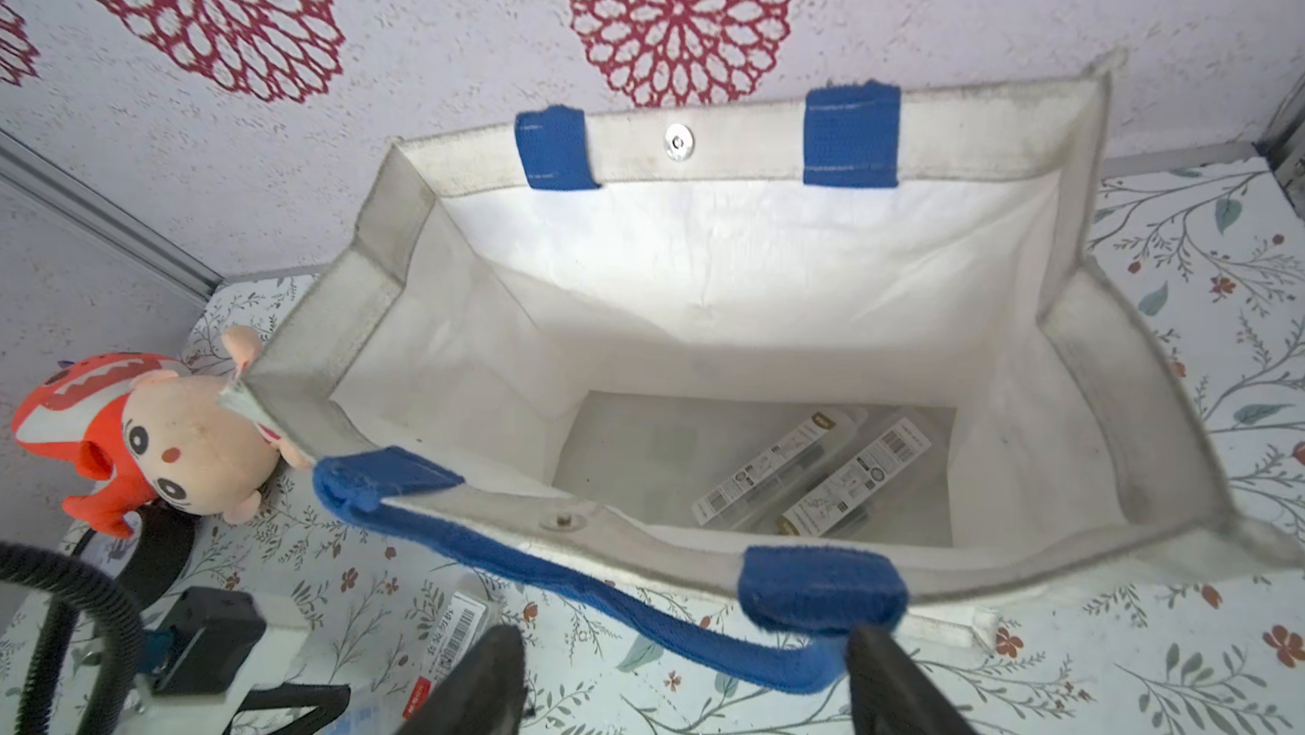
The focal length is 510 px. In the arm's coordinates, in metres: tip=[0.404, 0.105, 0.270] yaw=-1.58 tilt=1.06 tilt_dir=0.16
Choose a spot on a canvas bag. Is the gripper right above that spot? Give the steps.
Canvas bag: pixel (752, 279)
Spot straight below the gripper: (807, 700)
Offset right in the image ≈ 0.005 m, ignoring height (the point only appears left of the landing spot because of the viewpoint)
Offset up in the image ≈ 0.164 m
Image right, in the arm's axes = (cos(yaw), sin(yaw)) = (cos(-1.58), sin(-1.58)) = (-0.009, -1.000)
Image up, in the arm's axes = (-sin(yaw), cos(yaw)) = (1.000, -0.009)
Move = offset right · image right + offset up · image up = 0.005 · (-0.009, -1.000) + 0.164 · (1.000, -0.009) = (0.164, -0.006) m
New position = tip + move = (0.404, 0.105) + (0.164, -0.006) = (0.568, 0.099) m
Length of the move = √(0.164² + (-0.006)²) = 0.164 m
Lined up (within 0.02 m)? 0.164 ≥ 0.02, so no
